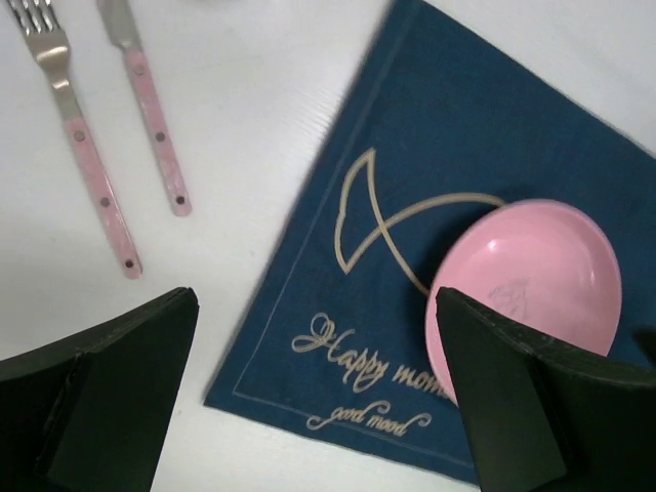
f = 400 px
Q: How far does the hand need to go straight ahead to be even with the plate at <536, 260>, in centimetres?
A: Approx. 14.2cm.
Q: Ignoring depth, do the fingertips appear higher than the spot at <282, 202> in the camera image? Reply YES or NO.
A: NO.
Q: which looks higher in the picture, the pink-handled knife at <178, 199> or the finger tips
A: In the picture, the pink-handled knife at <178, 199> appears higher than the finger tips.
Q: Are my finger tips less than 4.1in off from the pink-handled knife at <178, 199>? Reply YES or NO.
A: NO
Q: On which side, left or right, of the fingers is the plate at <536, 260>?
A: Should be right.
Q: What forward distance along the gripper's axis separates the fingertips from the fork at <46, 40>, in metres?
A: I'd say 0.193m.
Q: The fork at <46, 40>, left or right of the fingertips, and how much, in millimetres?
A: It comes to 181mm to the left.
